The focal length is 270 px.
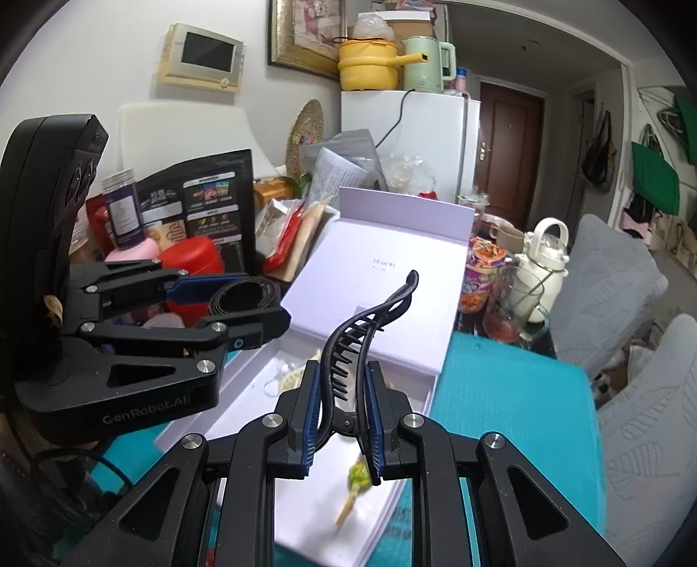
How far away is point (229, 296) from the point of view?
0.153 metres

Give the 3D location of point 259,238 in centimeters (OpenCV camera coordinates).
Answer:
(-14.1, -10.0, 43.6)

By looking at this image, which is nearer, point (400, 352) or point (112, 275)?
point (112, 275)

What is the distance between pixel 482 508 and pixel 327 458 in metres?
0.235

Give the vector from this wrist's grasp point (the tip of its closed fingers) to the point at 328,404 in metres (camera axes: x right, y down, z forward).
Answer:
(-0.007, 0.009, -0.022)

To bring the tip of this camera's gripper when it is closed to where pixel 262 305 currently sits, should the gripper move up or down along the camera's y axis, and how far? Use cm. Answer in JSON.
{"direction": "up", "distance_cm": 3.2}

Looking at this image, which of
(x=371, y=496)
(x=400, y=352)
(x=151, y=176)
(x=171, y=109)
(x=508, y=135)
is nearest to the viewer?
(x=371, y=496)

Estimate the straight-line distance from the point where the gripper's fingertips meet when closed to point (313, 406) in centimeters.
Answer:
4.6

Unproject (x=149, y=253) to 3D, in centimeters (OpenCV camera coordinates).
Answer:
(-28.8, -6.5, 32.1)

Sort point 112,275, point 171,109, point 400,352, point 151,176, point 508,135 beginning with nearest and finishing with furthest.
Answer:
point 112,275 < point 400,352 < point 151,176 < point 171,109 < point 508,135

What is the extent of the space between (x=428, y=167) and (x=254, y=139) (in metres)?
0.457

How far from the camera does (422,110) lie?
28.71 inches

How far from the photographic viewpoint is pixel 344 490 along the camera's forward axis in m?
0.217

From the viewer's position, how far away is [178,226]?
366 mm

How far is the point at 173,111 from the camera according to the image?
367 mm

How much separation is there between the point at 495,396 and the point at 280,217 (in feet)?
1.459

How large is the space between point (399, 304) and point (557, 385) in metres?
0.346

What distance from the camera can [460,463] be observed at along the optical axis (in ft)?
0.199

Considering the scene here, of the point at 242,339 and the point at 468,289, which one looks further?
the point at 468,289

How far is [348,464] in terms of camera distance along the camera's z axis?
241mm

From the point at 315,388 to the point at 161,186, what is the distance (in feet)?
1.407

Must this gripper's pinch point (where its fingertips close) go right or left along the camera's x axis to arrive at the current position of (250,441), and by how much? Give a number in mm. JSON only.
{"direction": "left", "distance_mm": 27}

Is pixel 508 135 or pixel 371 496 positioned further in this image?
pixel 508 135

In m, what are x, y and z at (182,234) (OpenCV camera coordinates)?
(-0.260, -0.102, 0.372)

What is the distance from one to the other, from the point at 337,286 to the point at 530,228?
3.740 m

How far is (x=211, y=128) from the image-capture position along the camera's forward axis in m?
0.469

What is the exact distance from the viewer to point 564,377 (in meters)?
0.290
